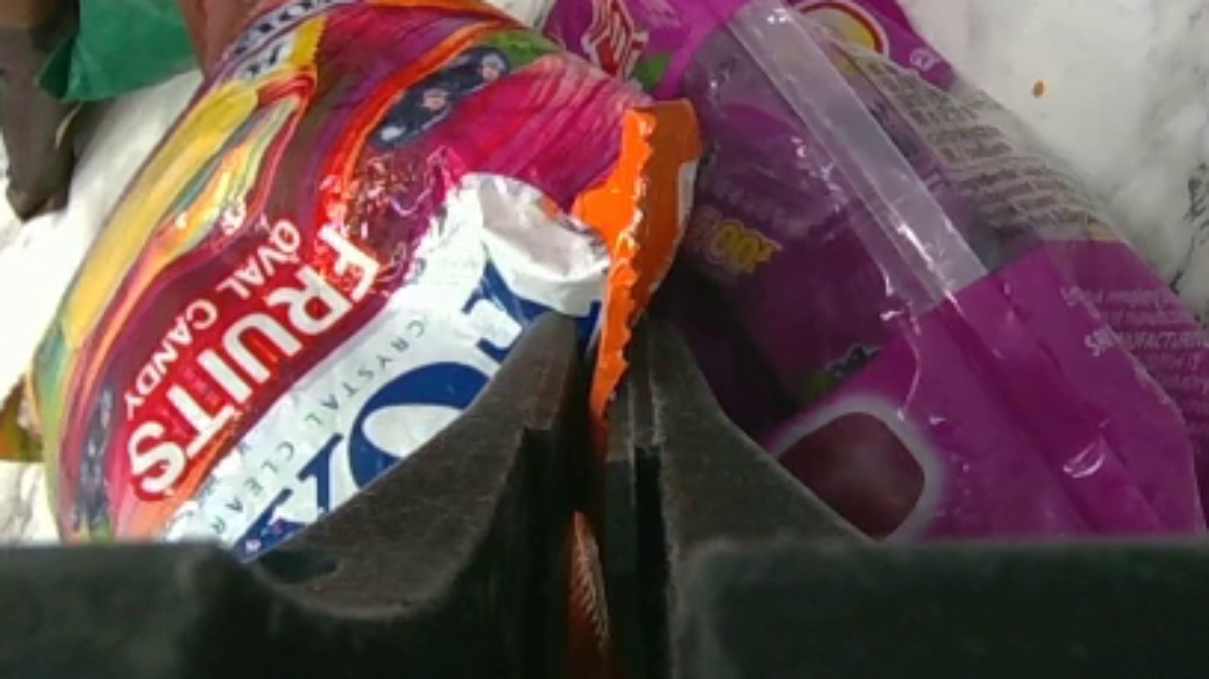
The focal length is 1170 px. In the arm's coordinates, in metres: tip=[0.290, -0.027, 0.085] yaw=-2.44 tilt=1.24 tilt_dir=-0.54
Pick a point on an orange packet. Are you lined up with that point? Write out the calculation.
Orange packet: pixel (309, 253)
Where the gripper would land, going straight down: (892, 373)
Offset right in the picture ≈ -0.037 m
Offset up in the picture ≈ 0.013 m
Picture right, in the arm's axes = (cos(yaw), sin(yaw)) = (cos(-2.44), sin(-2.44)) = (-0.764, -0.645)
Picture up, in the arm's axes = (-sin(yaw), cos(yaw)) = (0.645, -0.764)
Move = offset right · picture right + offset up · picture up = -0.037 · (-0.764, -0.645) + 0.013 · (0.645, -0.764) = (0.037, 0.014) m
Goal = tip + move = (0.290, -0.027) + (0.037, 0.014) = (0.327, -0.013) m
Distance to move = √(0.037² + 0.014²) = 0.040 m
Lined up (within 0.02 m)? 0.040 ≥ 0.02, so no
